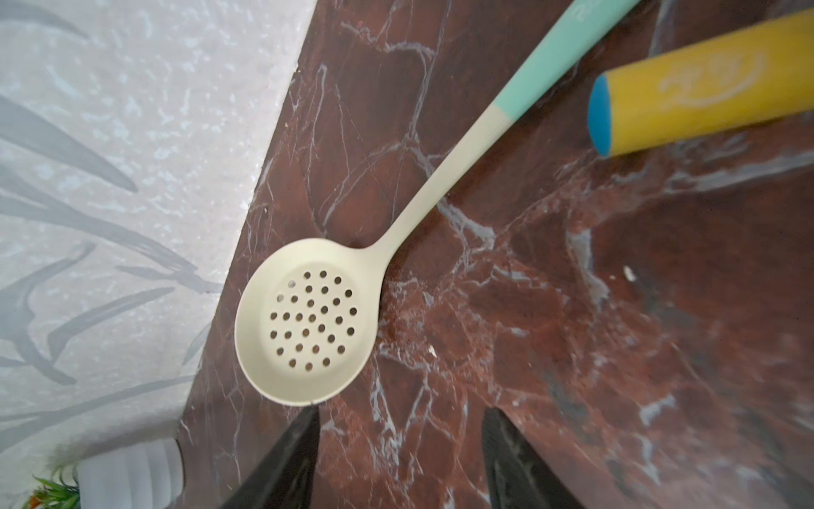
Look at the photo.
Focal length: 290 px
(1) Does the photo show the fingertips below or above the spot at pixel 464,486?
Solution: The fingertips appear above the spot at pixel 464,486 in the photo.
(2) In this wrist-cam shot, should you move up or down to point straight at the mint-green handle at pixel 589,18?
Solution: In the picture, up.
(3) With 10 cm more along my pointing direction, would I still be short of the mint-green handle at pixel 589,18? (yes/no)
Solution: No.
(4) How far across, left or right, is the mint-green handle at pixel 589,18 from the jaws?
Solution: It's 7.3 cm right.
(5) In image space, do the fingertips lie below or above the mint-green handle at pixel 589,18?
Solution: The fingertips appear below the mint-green handle at pixel 589,18 in the photo.
